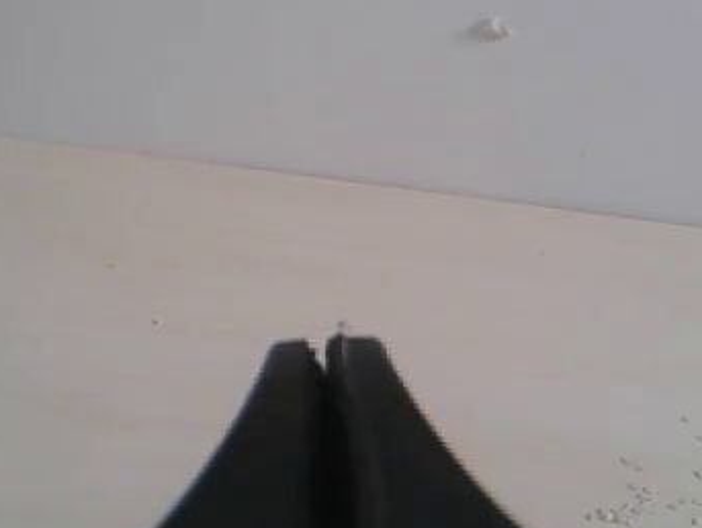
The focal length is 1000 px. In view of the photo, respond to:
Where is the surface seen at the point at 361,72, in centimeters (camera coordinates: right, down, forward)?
(0.7, -13.0, 67.8)

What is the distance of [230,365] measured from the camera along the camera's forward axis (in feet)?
1.699

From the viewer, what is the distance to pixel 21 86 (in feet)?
2.233

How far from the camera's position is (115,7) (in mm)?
648

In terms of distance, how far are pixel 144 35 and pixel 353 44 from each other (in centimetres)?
14.1

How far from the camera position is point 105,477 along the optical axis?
437 mm

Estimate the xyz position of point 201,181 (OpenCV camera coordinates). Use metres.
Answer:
(-0.103, -0.057, 0.692)

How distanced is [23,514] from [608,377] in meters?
0.311

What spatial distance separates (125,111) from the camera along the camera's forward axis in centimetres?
69.2

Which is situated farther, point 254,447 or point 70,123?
point 70,123

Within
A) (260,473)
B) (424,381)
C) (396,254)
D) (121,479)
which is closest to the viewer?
(260,473)

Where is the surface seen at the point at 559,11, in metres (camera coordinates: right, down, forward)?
(0.137, -0.166, 0.654)

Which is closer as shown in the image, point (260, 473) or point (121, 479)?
point (260, 473)

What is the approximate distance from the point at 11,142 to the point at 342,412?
65.3 cm

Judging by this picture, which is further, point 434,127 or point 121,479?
point 434,127

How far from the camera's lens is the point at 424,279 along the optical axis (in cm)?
62.4

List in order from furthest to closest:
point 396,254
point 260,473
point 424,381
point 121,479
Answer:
point 396,254 > point 424,381 > point 121,479 > point 260,473

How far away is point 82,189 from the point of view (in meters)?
0.653

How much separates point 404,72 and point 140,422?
319 millimetres

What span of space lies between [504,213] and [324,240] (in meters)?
0.149

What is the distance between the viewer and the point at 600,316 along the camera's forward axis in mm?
618

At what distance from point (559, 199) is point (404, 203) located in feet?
0.383

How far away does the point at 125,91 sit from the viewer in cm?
68.3
